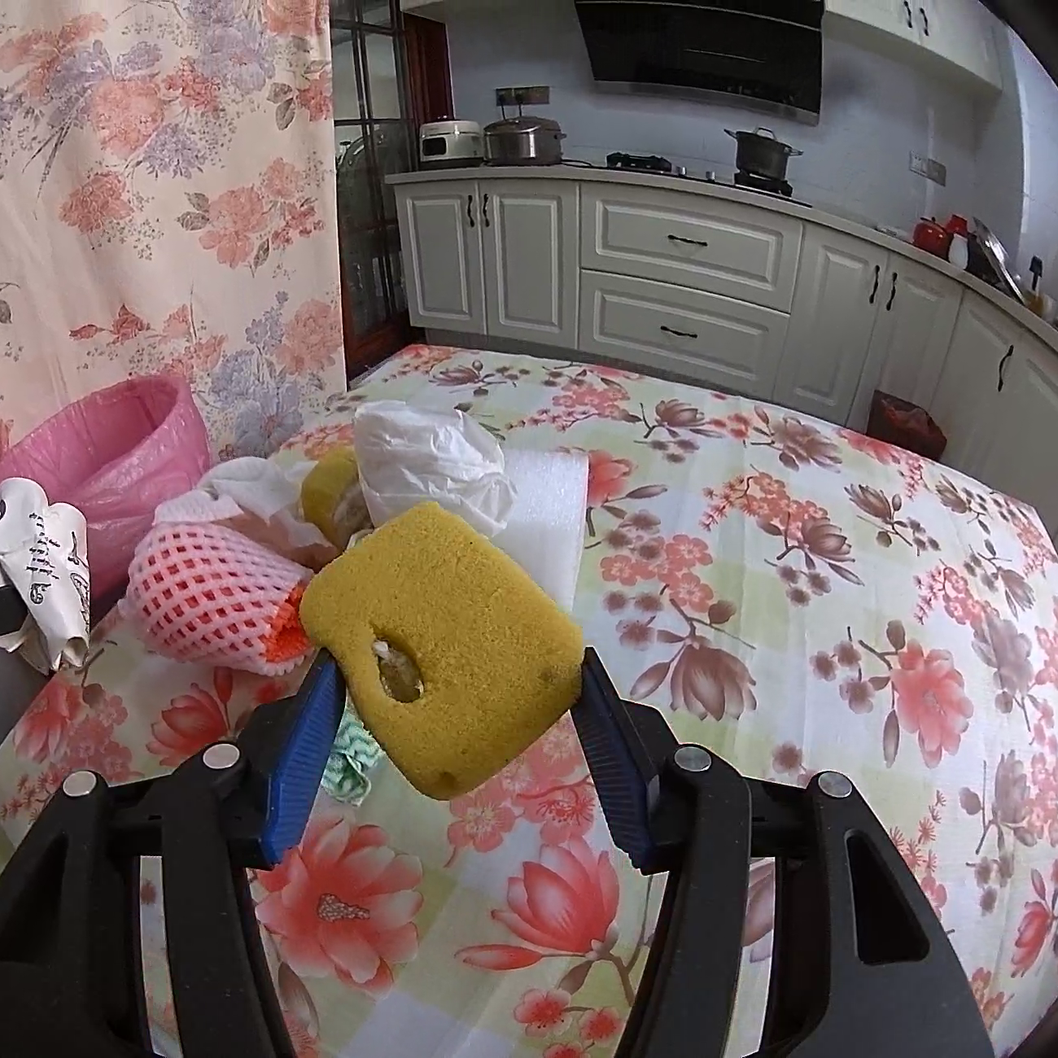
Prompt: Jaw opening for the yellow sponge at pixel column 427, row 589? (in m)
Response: 0.051 m

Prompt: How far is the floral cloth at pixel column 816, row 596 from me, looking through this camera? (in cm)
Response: 25.4 cm

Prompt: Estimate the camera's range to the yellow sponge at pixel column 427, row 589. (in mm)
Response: 119 mm

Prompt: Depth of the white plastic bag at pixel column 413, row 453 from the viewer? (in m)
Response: 0.207 m

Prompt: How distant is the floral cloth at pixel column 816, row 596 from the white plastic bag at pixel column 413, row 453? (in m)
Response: 0.258 m

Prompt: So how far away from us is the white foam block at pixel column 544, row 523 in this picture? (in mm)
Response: 234 mm

